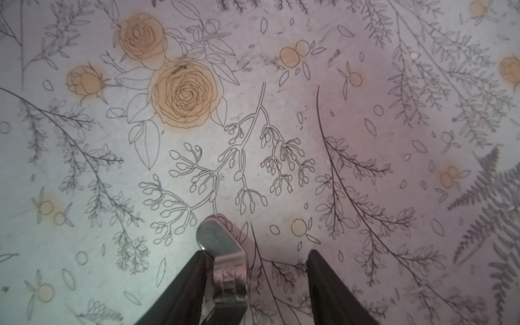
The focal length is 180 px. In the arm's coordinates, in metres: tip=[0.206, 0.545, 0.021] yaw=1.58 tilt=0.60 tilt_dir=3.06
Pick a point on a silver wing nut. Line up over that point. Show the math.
Silver wing nut: at (221, 253)
Going straight down, the gripper lands at: (254, 258)
Gap right in the picture ≈ -0.017 m
Gap up in the picture ≈ 0.005 m
Picture right, in the arm's axes = (cos(yaw), sin(yaw)) = (cos(1.58), sin(1.58)) = (-0.009, 1.000)
Picture up, in the arm's axes = (-sin(yaw), cos(yaw)) = (-1.000, -0.009)
Move = gap right * picture right + gap up * picture up = -0.017 * (-0.009, 1.000) + 0.005 * (-1.000, -0.009) = (-0.005, -0.017) m
New position = tip + move = (0.206, 0.545) + (-0.005, -0.017) = (0.201, 0.528) m
Length of the move = sqrt((-0.005)^2 + (-0.017)^2) = 0.018 m
Lined up before the move (within 0.02 m)? 0.018 < 0.02, so yes
